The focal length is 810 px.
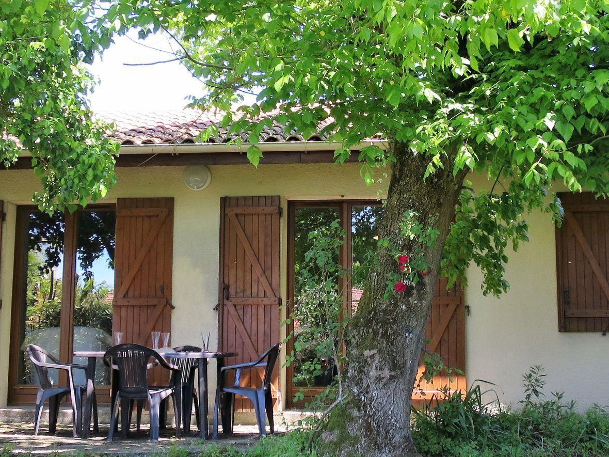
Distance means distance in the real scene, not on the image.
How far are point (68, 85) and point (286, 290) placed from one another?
3104 mm

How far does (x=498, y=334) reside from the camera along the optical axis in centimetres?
782

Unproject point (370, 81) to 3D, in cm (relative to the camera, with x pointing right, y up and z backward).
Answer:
(40, 89, -487)

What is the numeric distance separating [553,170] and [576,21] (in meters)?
0.81

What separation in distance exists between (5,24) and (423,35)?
7.64 ft

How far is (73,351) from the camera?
8704 mm

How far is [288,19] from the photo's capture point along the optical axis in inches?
189

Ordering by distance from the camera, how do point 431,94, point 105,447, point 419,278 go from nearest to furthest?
1. point 431,94
2. point 419,278
3. point 105,447

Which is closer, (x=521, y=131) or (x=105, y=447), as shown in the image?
(x=521, y=131)

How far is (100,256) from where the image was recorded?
910 cm

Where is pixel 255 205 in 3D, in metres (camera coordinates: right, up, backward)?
(-0.49, 0.24, -8.32)

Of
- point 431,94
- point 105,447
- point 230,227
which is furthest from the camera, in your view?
point 230,227

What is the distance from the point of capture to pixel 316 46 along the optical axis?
4.74 meters

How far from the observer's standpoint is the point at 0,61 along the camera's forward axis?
569 centimetres

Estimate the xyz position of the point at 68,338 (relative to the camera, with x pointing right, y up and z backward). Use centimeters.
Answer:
(-248, -115, -896)

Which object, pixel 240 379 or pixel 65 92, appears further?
pixel 240 379

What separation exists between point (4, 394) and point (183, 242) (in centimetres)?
243

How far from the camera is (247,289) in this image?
827 centimetres

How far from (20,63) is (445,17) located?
3.21 meters

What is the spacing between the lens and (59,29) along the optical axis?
4599 millimetres

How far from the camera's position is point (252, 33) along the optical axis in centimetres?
482

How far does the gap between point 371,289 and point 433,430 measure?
50.7 inches
